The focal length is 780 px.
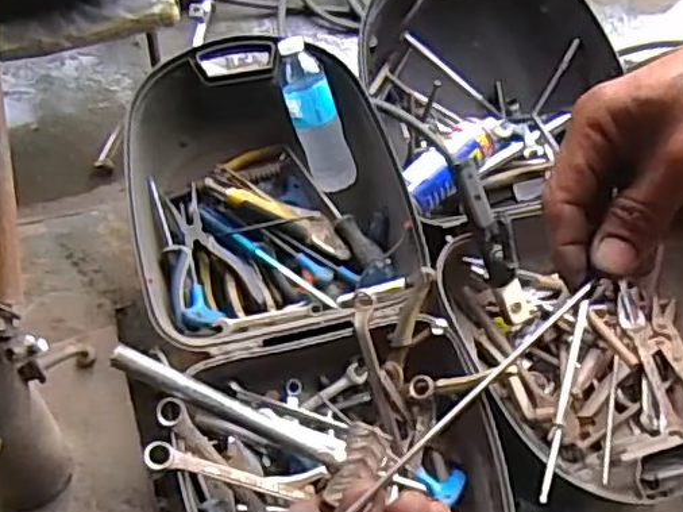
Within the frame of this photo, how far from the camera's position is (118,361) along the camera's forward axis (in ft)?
2.821

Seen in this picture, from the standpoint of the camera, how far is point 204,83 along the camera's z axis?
3.366 feet

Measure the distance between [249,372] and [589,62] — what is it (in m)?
0.711

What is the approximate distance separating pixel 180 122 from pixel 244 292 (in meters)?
0.248

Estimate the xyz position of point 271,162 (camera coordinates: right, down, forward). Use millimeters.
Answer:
(-100, -133, 1108)

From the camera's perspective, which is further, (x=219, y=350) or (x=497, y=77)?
(x=497, y=77)

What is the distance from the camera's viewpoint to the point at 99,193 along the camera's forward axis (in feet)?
4.309

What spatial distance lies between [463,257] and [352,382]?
0.789 ft

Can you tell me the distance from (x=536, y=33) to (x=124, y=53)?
0.757 m

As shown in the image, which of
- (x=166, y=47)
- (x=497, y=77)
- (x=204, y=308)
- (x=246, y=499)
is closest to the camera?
(x=246, y=499)

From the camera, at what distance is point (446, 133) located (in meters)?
1.128

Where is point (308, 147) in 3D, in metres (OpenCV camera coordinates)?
(-0.046, -0.150, 1.074)

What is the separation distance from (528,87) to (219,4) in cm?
65.7

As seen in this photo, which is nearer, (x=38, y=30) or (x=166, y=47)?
(x=38, y=30)

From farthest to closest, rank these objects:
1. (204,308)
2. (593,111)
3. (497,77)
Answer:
(497,77) → (204,308) → (593,111)

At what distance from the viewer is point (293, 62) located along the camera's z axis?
1.040 meters

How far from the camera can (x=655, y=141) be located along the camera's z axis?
32.0 centimetres

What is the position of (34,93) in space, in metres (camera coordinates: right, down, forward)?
(-0.565, -0.298, 1.420)

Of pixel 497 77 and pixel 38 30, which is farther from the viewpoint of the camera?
pixel 497 77

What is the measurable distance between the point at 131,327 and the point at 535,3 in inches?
30.50

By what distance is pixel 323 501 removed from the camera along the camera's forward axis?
0.890m

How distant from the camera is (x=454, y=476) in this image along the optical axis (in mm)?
926

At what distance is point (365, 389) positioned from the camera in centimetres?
100.6
